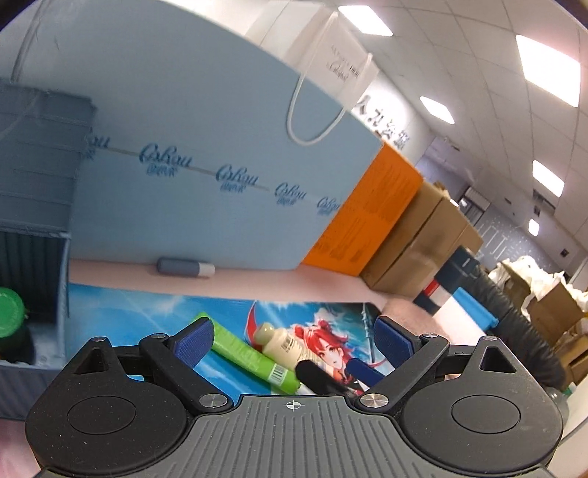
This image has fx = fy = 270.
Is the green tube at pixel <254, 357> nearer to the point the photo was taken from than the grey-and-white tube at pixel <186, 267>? Yes.
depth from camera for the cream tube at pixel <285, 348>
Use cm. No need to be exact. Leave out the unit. 28
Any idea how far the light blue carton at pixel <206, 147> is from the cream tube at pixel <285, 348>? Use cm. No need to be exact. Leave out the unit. 22
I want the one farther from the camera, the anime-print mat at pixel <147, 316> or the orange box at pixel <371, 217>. orange box
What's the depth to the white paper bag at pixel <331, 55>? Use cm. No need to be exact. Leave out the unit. 26
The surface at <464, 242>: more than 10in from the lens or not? Yes.
